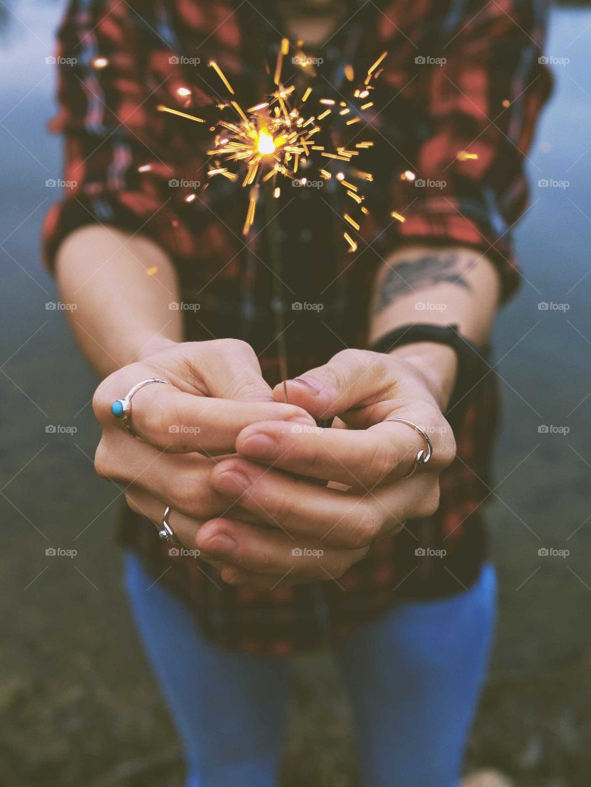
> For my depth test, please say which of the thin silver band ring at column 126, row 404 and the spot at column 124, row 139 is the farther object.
That would be the spot at column 124, row 139.
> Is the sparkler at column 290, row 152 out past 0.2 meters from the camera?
yes
